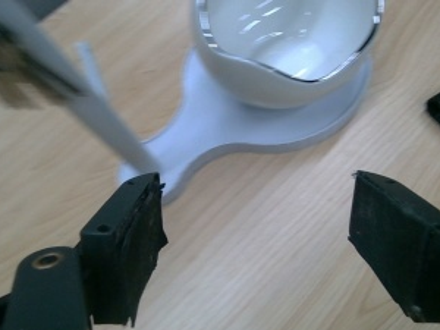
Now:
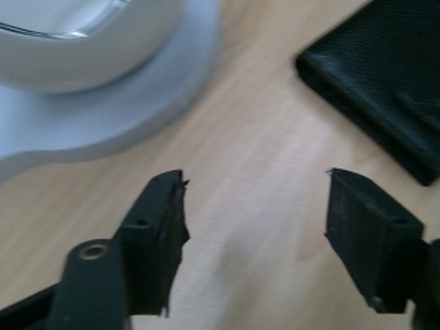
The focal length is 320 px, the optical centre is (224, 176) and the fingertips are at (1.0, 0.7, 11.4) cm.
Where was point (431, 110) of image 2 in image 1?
out of view
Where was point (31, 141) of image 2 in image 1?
[239, 135]
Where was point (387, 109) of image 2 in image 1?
out of view
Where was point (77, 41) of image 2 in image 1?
[311, 84]
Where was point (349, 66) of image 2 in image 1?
out of view
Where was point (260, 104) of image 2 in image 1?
[398, 129]
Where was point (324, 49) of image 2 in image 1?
out of view
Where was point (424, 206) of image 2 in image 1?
out of view
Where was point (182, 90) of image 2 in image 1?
[346, 115]
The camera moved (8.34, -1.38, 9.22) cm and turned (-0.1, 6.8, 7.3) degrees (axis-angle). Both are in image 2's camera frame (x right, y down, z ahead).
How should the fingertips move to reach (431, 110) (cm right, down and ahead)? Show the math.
Match in image 1: out of view, so can't triangulate
Depth by eye ≈ 14.7 cm
Right of the camera = (x - centre x) * depth / focal length = (431 - 224) * 14.7 / 320 = 9.5 cm
Down from the camera = (y - centre y) * depth / focal length = (110 - 176) * 14.7 / 320 = -3.0 cm
Offset = (right, down, depth) - fingertips = (9.5, -3.0, 14.7) - (1.0, 0.7, 11.4) = (8.5, -3.7, 3.3) cm
If I closed now, would that point be between the fingertips? no
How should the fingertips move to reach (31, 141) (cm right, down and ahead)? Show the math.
Match in image 1: (239, 135)
Lens distortion: small
With the camera's turn undone = (239, 135) rotated by (0.1, -6.8, -7.3) degrees = (196, 135)
Disparity in x = 196 - 31 = 165 px
Pixels from centre = 196 - 224 = -28 px
Depth = (focal length * move right - pixels from centre * move ahead) / disparity = (320 * 8.34 - (-28) * 9.22) / 165 = (2668.8 - (-258.16)) / 165 = 2926.96 / 165 = 17.7 cm
Right of the camera ≈ -10.8 cm
Down from the camera ≈ -2.0 cm
Offset = (right, down, depth) - fingertips = (-10.8, -2.0, 17.7) - (1.0, 0.7, 11.4) = (-11.8, -2.7, 6.3) cm
If I closed now, would that point be between the fingertips? no
